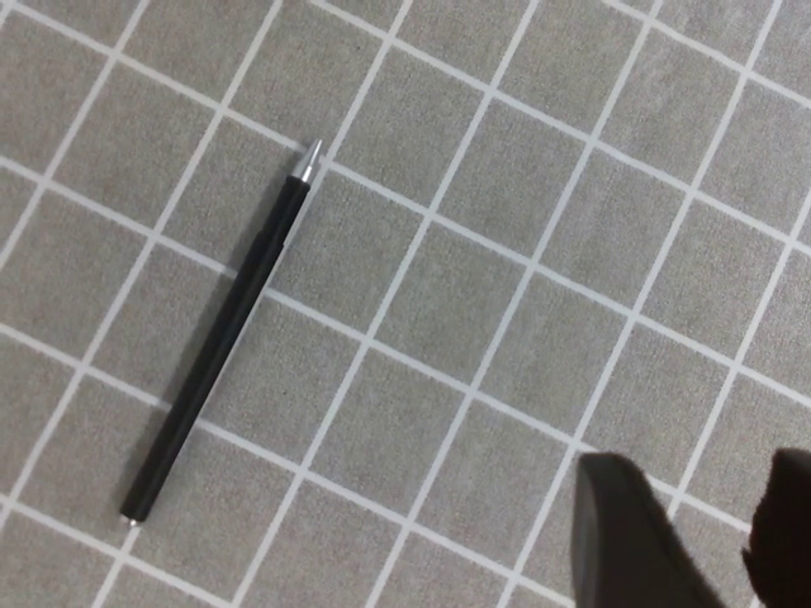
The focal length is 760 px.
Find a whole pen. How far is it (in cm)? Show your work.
Location: (222, 329)
Edges: (129, 522), (319, 142)
Apparent size = sqrt((319 - 129)**2 + (522 - 142)**2) = 425 px
Physical size ~ 14.2 cm
Distance from the camera = focal length * physical size / apparent size = 760 * 14.2 / 425 = 25.4 cm
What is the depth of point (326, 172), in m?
0.267
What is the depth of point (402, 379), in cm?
26.1
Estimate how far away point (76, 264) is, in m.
0.260
